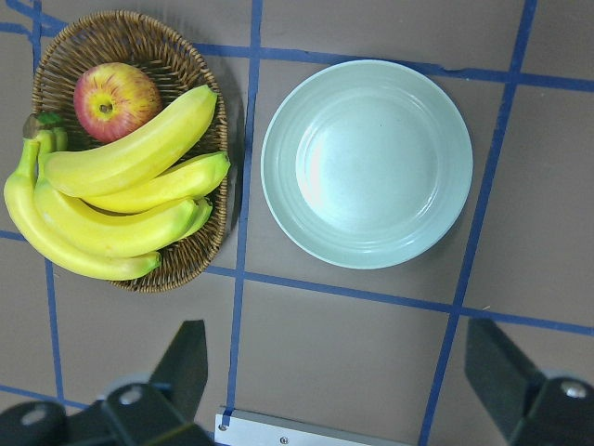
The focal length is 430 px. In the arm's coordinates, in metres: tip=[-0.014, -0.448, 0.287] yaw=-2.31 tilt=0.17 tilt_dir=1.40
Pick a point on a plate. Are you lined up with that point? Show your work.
Plate: pixel (366, 167)
Spot straight below the gripper: (362, 177)
Offset right in the picture ~ 0.003 m
Offset up in the picture ~ 0.010 m
Picture right, in the arm's axes = (cos(yaw), sin(yaw)) = (cos(-2.31), sin(-2.31)) = (-0.674, -0.739)
Picture up, in the arm's axes = (-sin(yaw), cos(yaw)) = (0.739, -0.674)
Move = offset right * picture right + offset up * picture up = 0.003 * (-0.674, -0.739) + 0.010 * (0.739, -0.674) = (0.005, -0.009) m
Goal = tip + move = (-0.014, -0.448) + (0.005, -0.009) = (-0.009, -0.457) m
Length of the move = sqrt(0.005**2 + (-0.009)**2) = 0.010 m
Lined up (within 0.02 m)? 0.010 < 0.02, so yes
